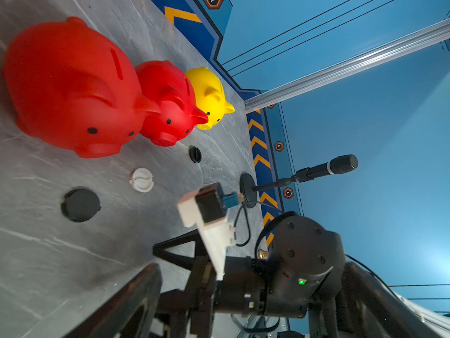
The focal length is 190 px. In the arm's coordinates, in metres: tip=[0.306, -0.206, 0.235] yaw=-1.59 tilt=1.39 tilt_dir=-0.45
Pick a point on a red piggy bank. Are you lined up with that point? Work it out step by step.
Red piggy bank: pixel (166, 86)
Where the gripper would land if it went straight down: (21, 291)
Gap right in the picture: about -0.010 m, after correcting for the viewing angle (in raw pixels, the point is right of the landing spot)
Gap up in the picture: about 0.220 m
Picture right, in the arm's axes = (cos(yaw), sin(yaw)) = (cos(-1.59), sin(-1.59)) = (-0.019, -1.000)
Picture up, in the arm's axes = (-sin(yaw), cos(yaw)) = (1.000, -0.019)
Move = gap right * picture right + gap up * picture up = -0.010 * (-0.019, -1.000) + 0.220 * (1.000, -0.019) = (0.220, 0.006) m
Target = tip + move = (0.306, -0.206) + (0.220, 0.006) = (0.526, -0.200) m
Length of the move = sqrt(0.220^2 + 0.006^2) = 0.220 m
Lined up (within 0.02 m)? 0.220 >= 0.02, so no
